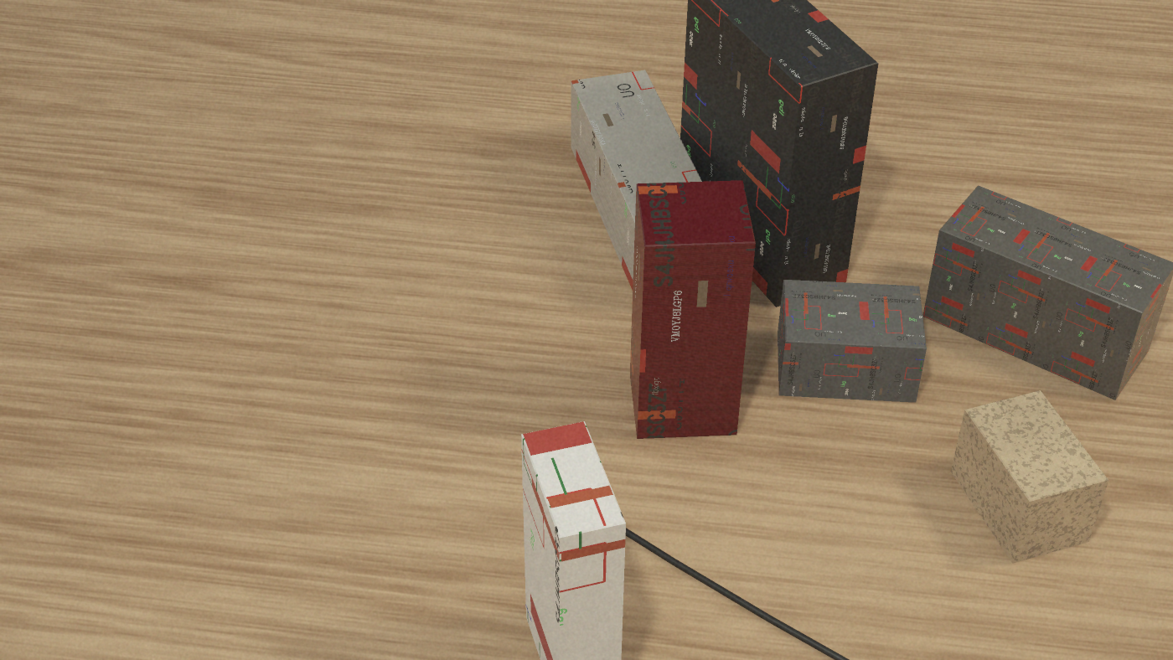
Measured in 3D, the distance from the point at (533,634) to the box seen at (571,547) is 170 millimetres.
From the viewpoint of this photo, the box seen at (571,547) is 944 millimetres away.
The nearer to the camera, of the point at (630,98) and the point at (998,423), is the point at (998,423).
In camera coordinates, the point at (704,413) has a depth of 1213 millimetres.
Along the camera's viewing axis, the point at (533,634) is 1094 millimetres out.
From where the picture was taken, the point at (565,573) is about 957 millimetres away.
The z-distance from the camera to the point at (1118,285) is 1220 millimetres.
